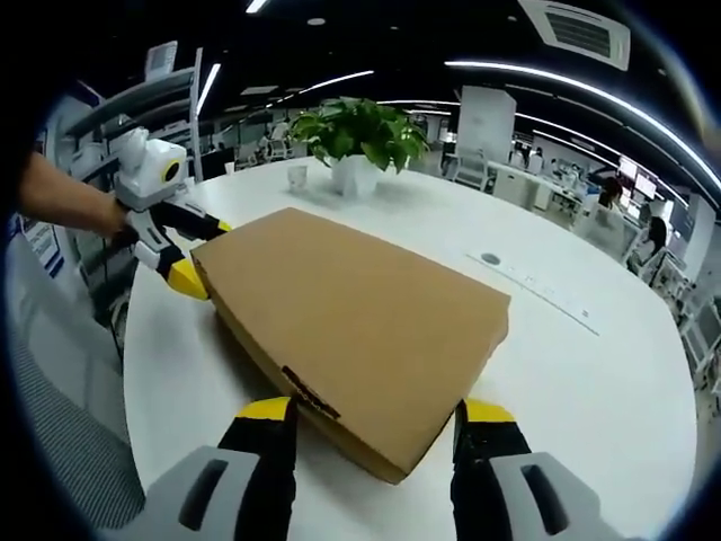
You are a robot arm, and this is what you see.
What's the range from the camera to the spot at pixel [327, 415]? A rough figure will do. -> Roughly 4 inches from the viewpoint.
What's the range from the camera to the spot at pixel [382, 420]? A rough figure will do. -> Roughly 4 inches from the viewpoint.
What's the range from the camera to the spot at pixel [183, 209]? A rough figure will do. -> Roughly 8 inches from the viewpoint.
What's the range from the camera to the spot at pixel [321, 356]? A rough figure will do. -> Roughly 5 inches from the viewpoint.
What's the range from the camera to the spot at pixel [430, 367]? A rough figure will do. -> Roughly 4 inches from the viewpoint.
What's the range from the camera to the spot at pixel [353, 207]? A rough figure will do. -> Roughly 23 inches from the viewpoint.
